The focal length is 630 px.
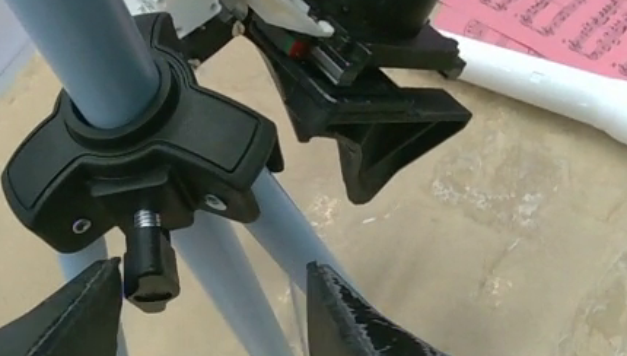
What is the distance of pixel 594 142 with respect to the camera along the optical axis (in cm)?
47.8

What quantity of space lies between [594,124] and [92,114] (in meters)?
0.423

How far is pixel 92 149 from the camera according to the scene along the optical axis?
0.416 feet

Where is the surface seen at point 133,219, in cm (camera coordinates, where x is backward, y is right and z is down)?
(-13.3, -3.9, 0.9)

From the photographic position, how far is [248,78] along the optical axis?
0.548 m

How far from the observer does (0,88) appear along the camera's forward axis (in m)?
0.580

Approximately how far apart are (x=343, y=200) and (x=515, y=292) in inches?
5.25

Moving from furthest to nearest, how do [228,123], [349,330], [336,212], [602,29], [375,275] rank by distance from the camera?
[602,29], [336,212], [375,275], [228,123], [349,330]

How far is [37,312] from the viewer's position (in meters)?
0.103

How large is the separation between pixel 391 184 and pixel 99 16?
0.384m

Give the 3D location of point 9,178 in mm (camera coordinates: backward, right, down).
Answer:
(-131, -67, 0)

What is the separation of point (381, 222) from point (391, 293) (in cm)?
5.5

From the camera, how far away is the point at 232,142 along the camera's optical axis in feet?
0.426

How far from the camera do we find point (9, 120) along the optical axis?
557 mm

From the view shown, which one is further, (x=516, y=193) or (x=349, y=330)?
(x=516, y=193)

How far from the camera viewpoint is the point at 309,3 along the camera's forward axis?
25.1 cm

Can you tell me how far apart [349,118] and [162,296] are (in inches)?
5.24

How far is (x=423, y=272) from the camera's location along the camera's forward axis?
440mm

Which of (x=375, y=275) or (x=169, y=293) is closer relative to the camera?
(x=169, y=293)

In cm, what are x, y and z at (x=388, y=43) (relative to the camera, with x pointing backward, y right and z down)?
(-25.6, 2.9, -5.4)

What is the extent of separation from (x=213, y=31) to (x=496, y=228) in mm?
297

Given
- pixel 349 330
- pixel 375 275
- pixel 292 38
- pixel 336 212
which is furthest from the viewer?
pixel 336 212

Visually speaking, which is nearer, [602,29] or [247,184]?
[247,184]
